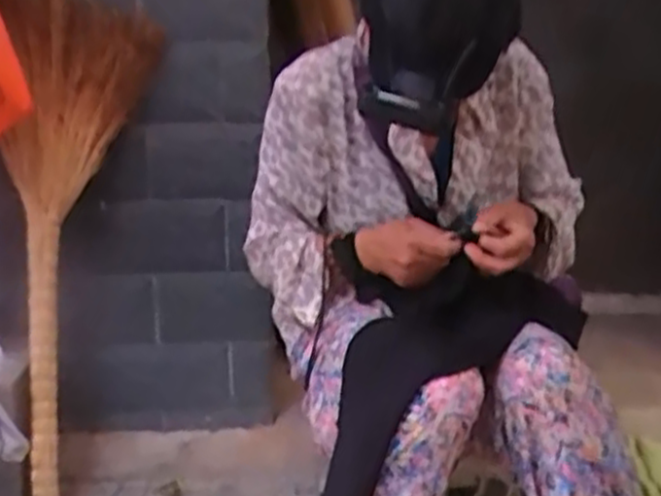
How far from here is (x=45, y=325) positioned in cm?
131.8

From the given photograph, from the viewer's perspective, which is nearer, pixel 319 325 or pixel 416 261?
pixel 416 261

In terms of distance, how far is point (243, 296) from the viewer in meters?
1.511

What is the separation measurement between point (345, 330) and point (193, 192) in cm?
58.0

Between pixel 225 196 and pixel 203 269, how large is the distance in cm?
17.0

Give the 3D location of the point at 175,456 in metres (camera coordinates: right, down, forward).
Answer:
(-0.306, 0.411, 1.513)

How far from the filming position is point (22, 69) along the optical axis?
131.7 centimetres

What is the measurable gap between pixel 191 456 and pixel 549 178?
0.879 metres

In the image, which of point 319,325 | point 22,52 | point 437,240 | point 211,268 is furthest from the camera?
point 211,268

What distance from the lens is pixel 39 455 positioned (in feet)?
4.124

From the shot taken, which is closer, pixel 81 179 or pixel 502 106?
pixel 502 106

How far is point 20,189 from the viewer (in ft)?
4.419

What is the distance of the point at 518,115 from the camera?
1.042m

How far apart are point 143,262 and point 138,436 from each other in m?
0.357

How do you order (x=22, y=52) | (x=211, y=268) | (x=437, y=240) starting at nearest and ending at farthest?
(x=437, y=240)
(x=22, y=52)
(x=211, y=268)

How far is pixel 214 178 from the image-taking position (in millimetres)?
1445

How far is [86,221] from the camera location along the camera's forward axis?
1493mm

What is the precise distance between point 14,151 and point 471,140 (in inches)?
31.71

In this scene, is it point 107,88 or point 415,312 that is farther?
point 107,88

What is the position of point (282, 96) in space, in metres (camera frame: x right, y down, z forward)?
(-0.068, -0.215, 1.098)

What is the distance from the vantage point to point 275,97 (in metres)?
1.121

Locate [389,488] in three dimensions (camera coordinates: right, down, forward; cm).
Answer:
(6.3, 25.7, 82.5)

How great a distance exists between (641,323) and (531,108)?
1.628m
